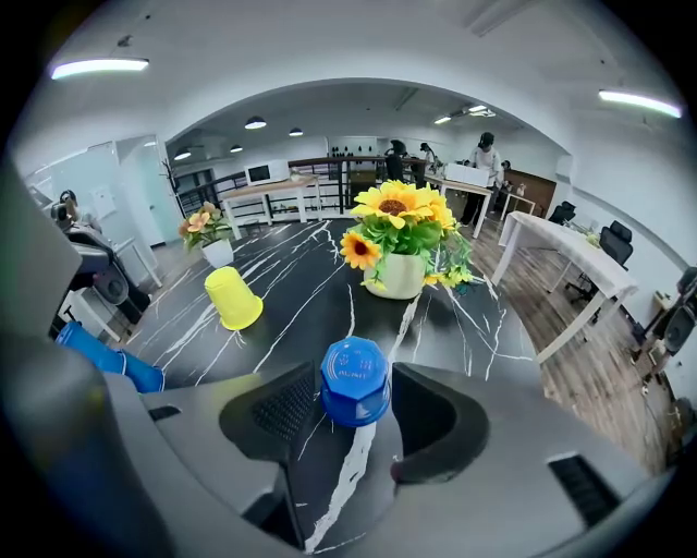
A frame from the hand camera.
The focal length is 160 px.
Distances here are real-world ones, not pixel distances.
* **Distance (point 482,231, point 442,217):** 130.2 inches
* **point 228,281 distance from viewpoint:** 7.5 inches
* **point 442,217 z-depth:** 7.4 inches
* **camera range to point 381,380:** 4.3 inches
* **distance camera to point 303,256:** 14.8 inches
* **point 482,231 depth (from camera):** 96.7 inches
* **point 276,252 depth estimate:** 15.7 inches
